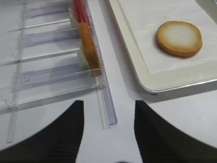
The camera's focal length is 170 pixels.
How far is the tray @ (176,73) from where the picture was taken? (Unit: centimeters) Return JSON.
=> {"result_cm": 32.9}
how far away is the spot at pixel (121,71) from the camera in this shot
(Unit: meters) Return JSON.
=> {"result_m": 0.338}
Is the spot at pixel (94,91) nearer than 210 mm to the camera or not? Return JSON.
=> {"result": false}
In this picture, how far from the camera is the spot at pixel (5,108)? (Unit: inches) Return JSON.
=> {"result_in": 12.0}
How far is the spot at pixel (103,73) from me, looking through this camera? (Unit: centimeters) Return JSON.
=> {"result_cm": 33.5}
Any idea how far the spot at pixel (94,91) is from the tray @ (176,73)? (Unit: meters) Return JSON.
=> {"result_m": 0.165}
